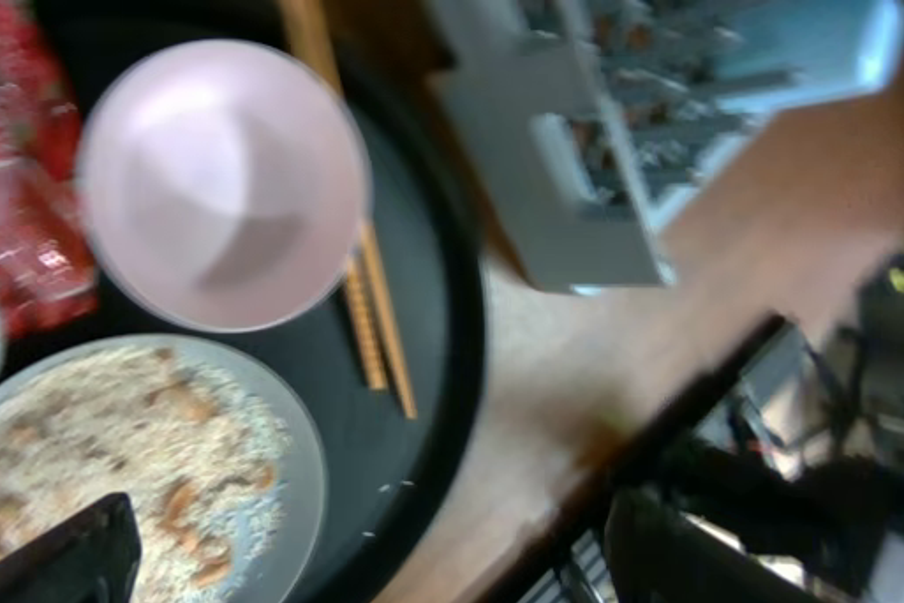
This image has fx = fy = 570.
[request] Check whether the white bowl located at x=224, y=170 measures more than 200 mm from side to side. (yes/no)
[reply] no
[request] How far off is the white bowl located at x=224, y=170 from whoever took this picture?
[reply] 11.1 in
